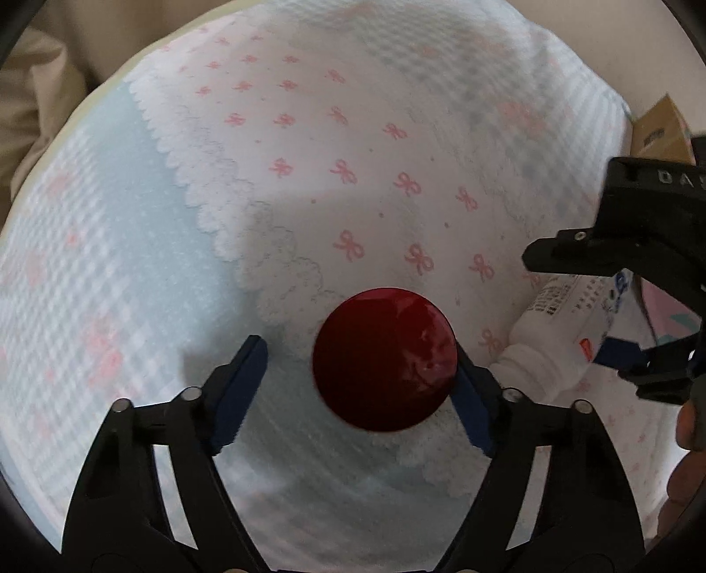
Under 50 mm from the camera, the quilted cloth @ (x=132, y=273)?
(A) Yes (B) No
(B) No

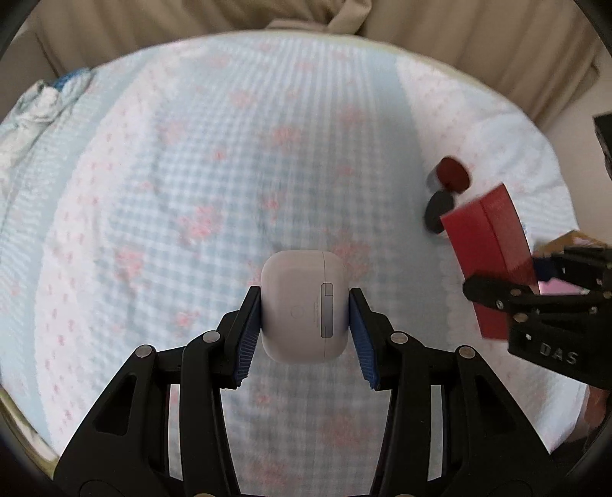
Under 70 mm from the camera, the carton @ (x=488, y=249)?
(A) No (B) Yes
(A) No

